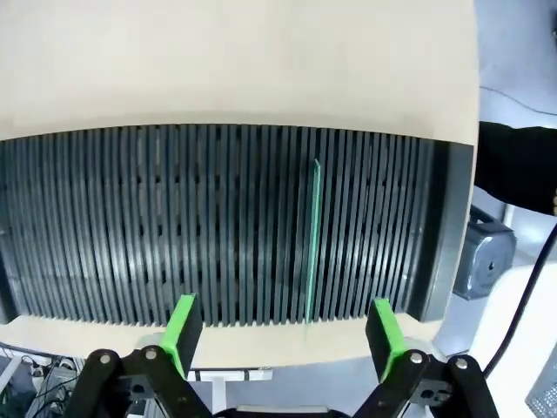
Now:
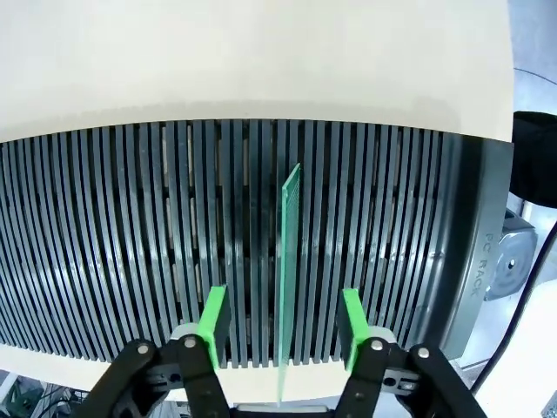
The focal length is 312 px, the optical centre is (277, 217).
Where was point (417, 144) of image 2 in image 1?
[400, 147]
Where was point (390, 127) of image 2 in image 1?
[380, 134]
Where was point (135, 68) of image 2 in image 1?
[185, 80]
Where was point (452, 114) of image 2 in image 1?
[427, 124]
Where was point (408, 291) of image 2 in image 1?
[395, 262]
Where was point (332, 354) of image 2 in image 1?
[335, 316]
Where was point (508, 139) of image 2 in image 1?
[474, 143]
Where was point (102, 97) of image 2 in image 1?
[156, 101]
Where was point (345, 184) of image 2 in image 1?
[346, 175]
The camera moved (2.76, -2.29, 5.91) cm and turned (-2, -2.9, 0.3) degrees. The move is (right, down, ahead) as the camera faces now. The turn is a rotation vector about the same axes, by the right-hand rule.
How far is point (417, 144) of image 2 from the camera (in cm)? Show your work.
In image 1: (400, 147)
Lens distortion: too large to triangulate
Depth ≈ 18.1 cm
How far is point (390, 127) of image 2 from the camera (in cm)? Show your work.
In image 1: (380, 134)
Lens distortion: too large to triangulate
Depth ≈ 17.8 cm
